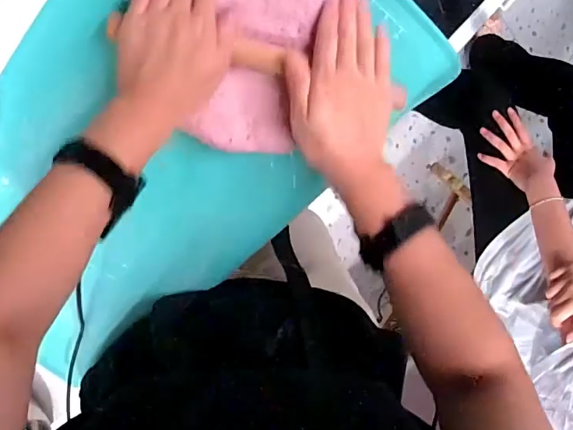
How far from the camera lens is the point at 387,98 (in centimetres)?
42.0

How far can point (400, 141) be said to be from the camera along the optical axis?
4.584 ft

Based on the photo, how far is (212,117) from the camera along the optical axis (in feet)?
1.411

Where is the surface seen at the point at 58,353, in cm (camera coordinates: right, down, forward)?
(-28.2, 17.8, 53.8)

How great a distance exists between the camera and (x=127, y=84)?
0.366 m

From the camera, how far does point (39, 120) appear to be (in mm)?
414

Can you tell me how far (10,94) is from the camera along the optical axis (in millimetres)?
399

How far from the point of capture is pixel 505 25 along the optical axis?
1291 mm

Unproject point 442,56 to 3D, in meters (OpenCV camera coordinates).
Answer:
(0.167, -0.158, 0.456)

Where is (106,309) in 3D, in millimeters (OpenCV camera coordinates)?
(-207, 111, 522)

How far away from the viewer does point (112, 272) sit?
51.5 centimetres

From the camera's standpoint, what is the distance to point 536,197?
2.435 feet
